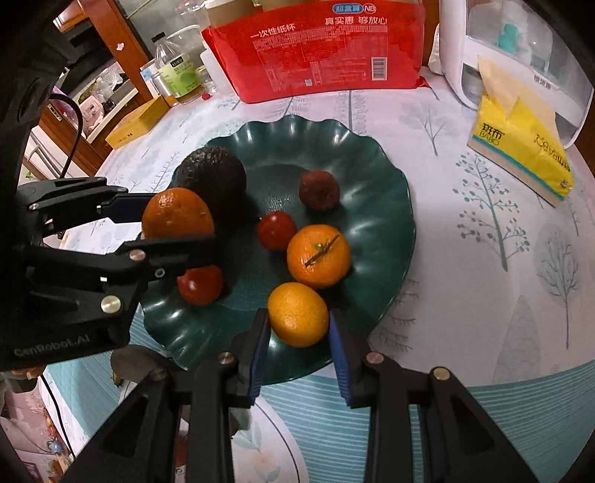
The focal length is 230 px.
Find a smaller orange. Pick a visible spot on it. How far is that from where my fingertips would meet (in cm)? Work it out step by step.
Where the fingertips would meet: pixel (300, 318), depth: about 12.9 cm
Smaller orange: pixel (298, 314), depth: about 10.7 cm
Ahead = object depth - fingertip depth = 10.7 - 12.9 = -2.2 cm
Right of the fingertips: about -0.1 cm
Down from the fingertips: about -0.8 cm
Total distance = sqrt(ahead^2 + right^2 + down^2) = sqrt((-2.2)^2 + (-0.1)^2 + (-0.8)^2) = 2.3 cm
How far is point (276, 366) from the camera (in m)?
0.121
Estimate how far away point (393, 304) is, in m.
0.140
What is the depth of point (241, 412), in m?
0.130
